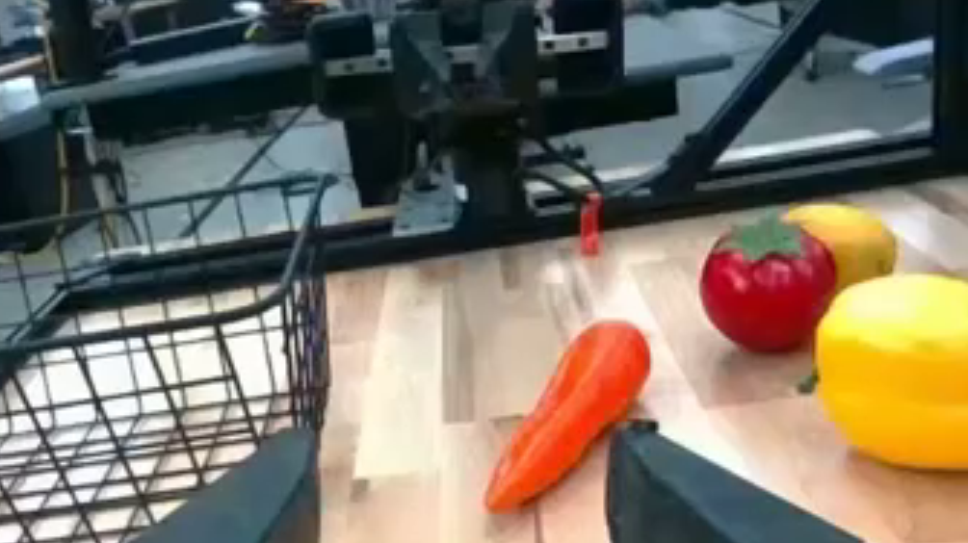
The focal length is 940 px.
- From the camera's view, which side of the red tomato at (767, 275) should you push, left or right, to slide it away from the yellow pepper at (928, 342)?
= right
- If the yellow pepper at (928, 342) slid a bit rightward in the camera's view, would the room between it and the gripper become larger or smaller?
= larger
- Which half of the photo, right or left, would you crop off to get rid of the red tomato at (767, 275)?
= right
